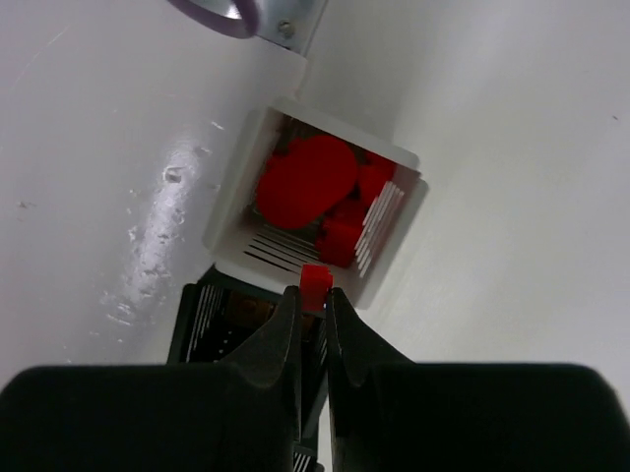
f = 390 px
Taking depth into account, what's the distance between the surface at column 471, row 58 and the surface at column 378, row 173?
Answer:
4.2 inches
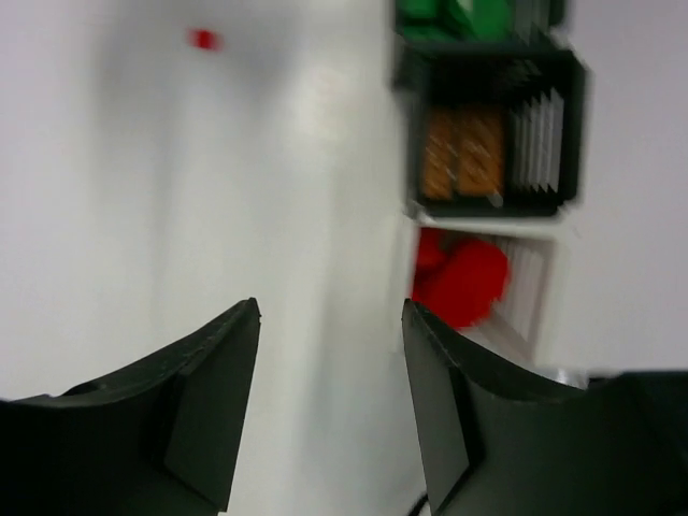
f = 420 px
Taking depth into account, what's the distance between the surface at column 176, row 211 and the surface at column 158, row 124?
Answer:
2.6 inches
